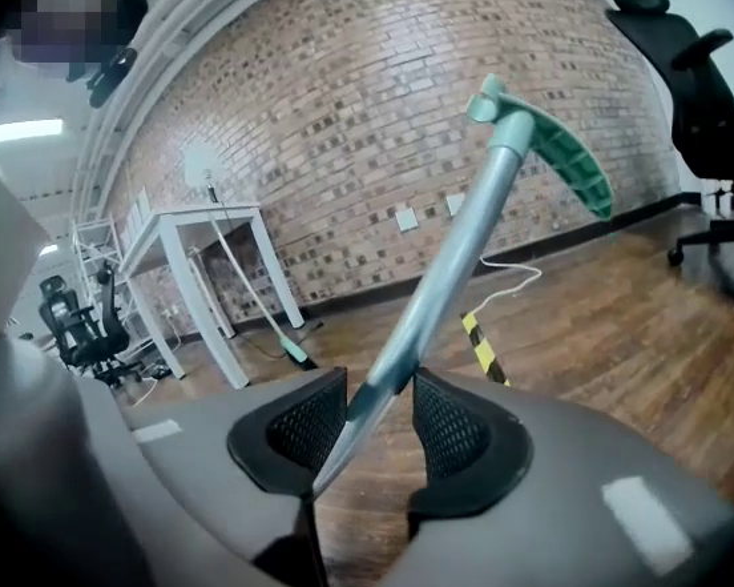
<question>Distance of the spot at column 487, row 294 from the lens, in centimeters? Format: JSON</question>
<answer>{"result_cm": 74.6}</answer>
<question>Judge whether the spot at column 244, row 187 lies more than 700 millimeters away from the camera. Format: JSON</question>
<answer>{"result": true}</answer>
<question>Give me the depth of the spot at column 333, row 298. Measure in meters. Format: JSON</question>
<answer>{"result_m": 1.155}</answer>
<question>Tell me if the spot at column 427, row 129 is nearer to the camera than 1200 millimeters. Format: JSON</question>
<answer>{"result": true}</answer>
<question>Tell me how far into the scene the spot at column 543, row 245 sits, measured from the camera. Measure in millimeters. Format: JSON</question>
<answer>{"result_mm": 782}</answer>
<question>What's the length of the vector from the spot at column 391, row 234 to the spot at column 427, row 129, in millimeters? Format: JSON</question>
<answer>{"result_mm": 537}</answer>
